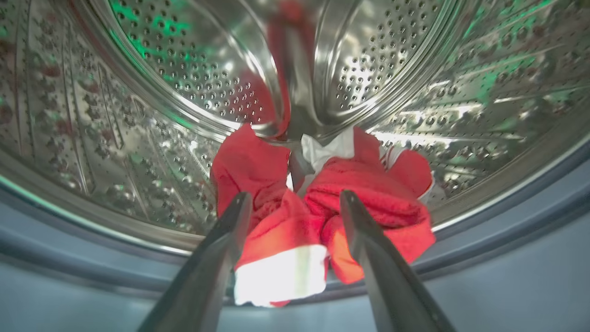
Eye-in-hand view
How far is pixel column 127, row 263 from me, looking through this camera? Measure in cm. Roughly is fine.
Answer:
Depth: 15 cm.
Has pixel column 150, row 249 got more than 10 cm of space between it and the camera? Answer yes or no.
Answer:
Yes.
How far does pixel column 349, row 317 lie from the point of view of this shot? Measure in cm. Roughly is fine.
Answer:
Roughly 15 cm from the viewpoint.
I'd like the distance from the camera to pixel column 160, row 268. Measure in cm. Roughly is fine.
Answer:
The depth is 16 cm.
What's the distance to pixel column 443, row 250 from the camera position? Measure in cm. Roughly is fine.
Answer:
Approximately 14 cm.
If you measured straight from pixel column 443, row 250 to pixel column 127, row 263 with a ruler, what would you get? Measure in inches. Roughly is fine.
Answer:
roughly 8 in
